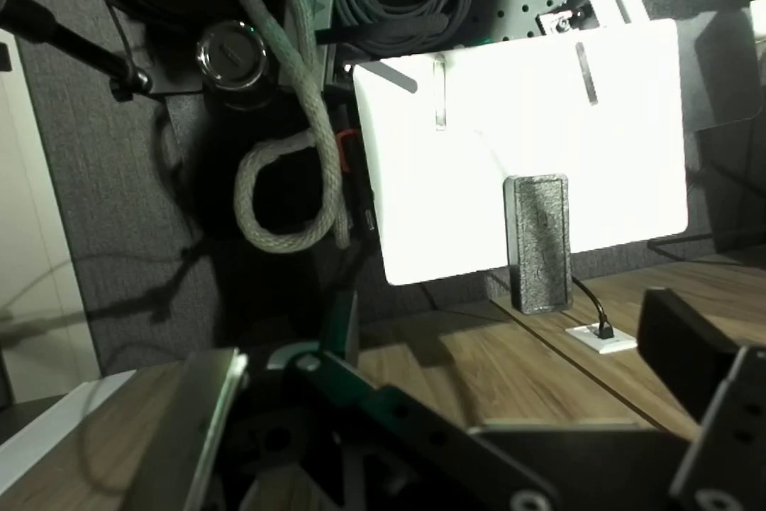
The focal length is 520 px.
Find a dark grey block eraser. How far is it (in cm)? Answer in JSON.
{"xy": [536, 204], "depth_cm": 47.8}
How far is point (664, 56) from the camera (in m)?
0.477
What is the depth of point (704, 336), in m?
0.128
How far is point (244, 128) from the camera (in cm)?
48.3
